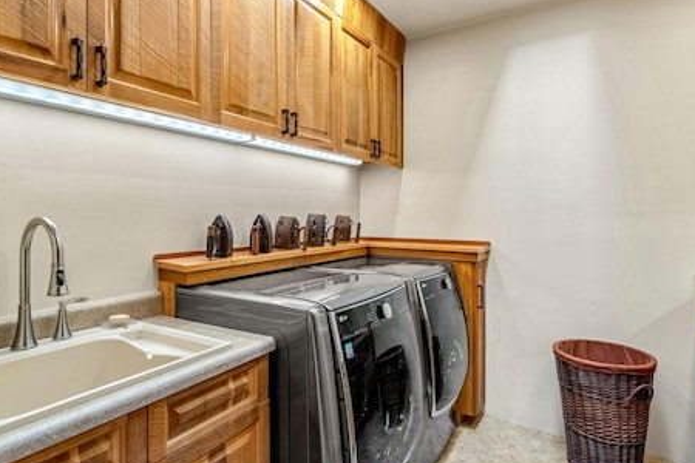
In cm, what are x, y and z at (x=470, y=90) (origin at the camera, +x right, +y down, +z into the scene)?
(81, -93, 273)

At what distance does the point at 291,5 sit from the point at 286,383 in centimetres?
163

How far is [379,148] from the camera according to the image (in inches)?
105

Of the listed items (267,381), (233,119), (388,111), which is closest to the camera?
(267,381)

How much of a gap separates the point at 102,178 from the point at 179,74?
48cm

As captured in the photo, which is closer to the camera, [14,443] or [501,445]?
[14,443]

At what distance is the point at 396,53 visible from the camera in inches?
112

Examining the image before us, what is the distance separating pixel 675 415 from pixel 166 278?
264 cm

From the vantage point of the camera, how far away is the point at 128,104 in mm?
1273

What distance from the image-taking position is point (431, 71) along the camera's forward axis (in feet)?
9.42

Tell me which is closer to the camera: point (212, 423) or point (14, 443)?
point (14, 443)

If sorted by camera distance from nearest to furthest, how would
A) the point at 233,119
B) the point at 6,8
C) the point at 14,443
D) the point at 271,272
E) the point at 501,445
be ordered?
1. the point at 14,443
2. the point at 6,8
3. the point at 233,119
4. the point at 271,272
5. the point at 501,445

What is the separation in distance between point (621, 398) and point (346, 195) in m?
1.93

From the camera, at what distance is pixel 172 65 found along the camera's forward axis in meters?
1.38

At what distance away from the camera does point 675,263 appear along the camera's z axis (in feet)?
7.32

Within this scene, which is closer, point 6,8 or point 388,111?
point 6,8

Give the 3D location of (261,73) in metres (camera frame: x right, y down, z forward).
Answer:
(-0.36, -0.67, 1.74)

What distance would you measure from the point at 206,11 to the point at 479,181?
1907 mm

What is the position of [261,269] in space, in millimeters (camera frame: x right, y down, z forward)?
(-402, 175, 1941)

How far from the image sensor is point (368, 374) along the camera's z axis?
1.39 meters

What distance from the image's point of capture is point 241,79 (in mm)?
1637

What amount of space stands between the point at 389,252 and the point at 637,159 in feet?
4.86

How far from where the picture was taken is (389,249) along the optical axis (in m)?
2.75
